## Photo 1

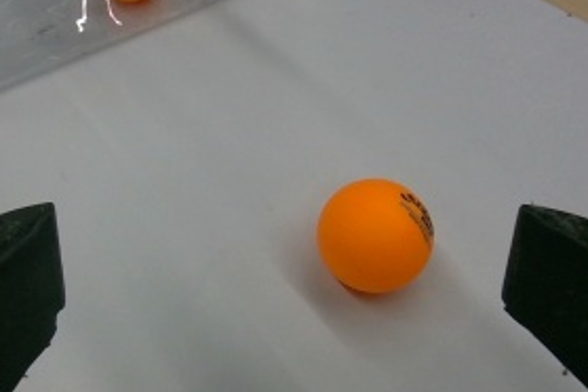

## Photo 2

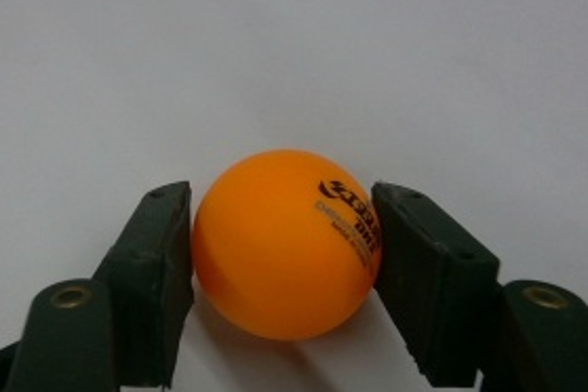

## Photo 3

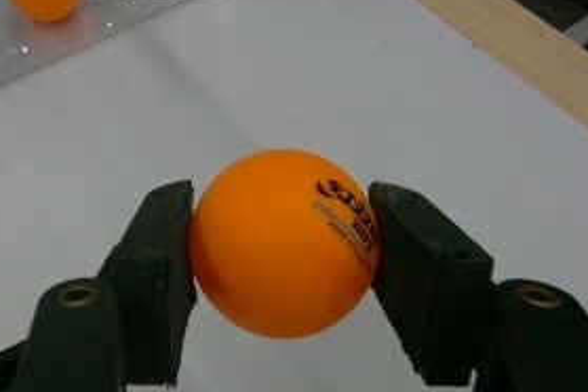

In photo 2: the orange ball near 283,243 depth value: 73 mm
